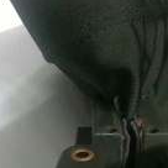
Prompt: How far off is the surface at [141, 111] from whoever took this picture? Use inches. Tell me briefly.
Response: The camera is separated from the surface at [141, 111] by 4 in.

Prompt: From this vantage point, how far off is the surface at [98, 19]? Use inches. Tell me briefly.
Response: The surface at [98, 19] has a depth from the camera of 4 in.

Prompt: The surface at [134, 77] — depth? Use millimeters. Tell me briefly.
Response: Measured from the camera, the surface at [134, 77] is 100 mm away.

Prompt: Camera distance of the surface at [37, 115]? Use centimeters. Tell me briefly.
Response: Relative to the camera, the surface at [37, 115] sits at a depth of 13 cm.

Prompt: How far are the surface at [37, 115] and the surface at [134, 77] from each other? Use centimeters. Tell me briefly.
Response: The distance from the surface at [37, 115] to the surface at [134, 77] is 6 cm.

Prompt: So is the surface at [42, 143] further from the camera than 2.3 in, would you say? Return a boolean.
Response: true

